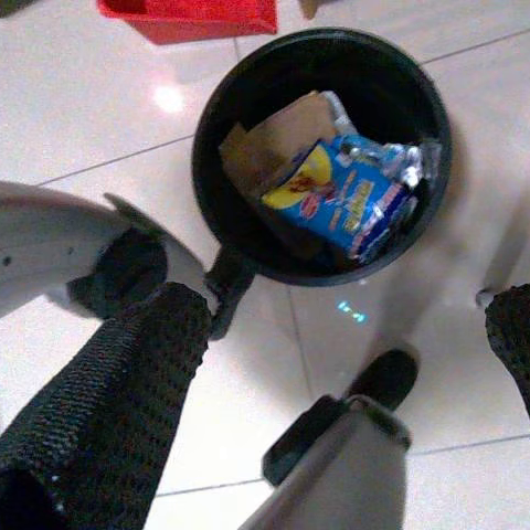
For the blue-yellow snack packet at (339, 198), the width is 13.7 cm.
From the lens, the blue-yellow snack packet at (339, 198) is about 51.2 cm away.
